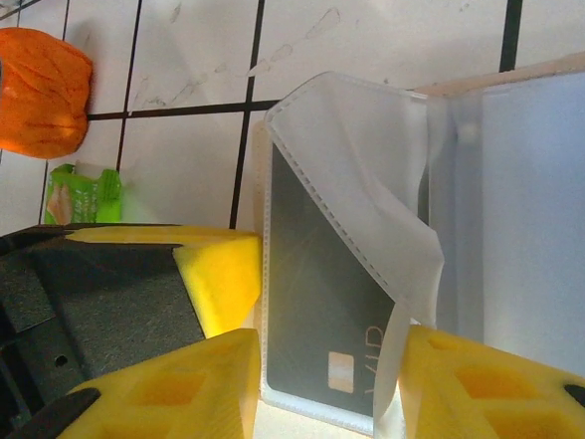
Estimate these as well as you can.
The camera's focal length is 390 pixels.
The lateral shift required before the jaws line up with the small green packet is 13.5 centimetres to the left.
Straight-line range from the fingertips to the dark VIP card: 3.1 centimetres.
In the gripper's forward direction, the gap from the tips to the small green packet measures 12.5 centimetres.
